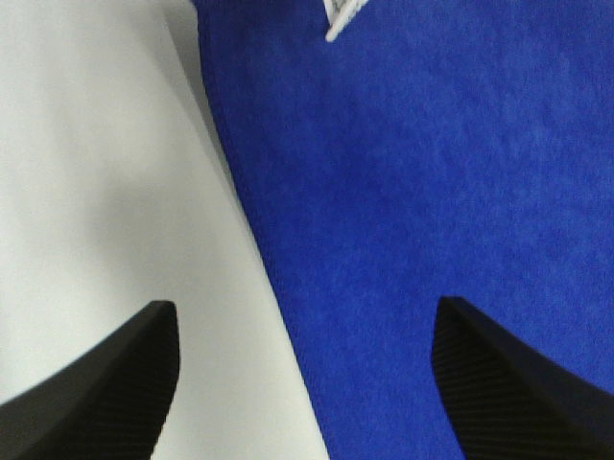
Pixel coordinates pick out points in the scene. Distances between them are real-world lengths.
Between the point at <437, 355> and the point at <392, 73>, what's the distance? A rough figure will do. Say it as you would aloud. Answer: Thirteen centimetres.
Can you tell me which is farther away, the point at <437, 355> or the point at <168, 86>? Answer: The point at <168, 86>.
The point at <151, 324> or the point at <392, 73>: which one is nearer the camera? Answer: The point at <151, 324>.
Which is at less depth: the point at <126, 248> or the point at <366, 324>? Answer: The point at <126, 248>.
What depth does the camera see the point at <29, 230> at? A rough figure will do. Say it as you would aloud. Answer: Nineteen centimetres.
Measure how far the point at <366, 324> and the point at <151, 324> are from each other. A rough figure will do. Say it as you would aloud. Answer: Fifteen centimetres.
